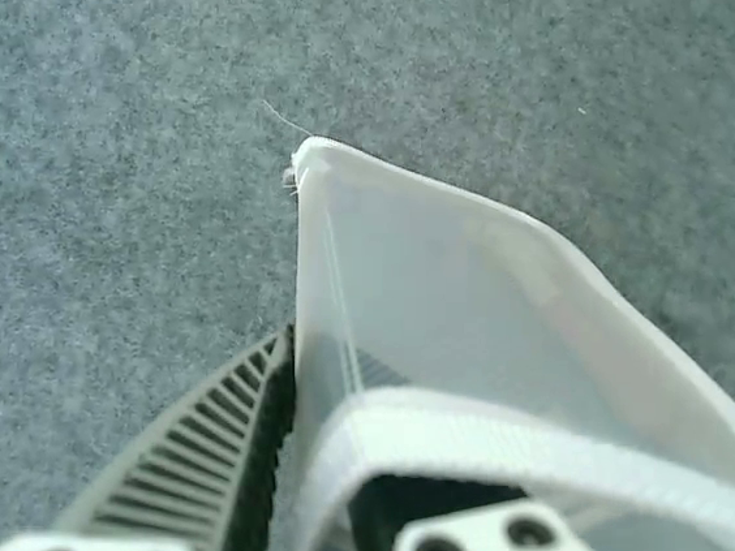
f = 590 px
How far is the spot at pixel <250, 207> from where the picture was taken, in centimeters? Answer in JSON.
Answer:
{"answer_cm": 27}
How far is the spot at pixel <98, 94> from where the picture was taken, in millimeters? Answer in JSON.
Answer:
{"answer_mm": 267}
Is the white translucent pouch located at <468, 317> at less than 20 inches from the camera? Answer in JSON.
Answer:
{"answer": true}
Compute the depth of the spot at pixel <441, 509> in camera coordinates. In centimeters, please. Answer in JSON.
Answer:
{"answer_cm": 8}
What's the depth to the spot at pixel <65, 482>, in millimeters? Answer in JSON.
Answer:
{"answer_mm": 253}
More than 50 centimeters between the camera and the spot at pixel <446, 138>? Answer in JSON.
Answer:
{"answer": false}
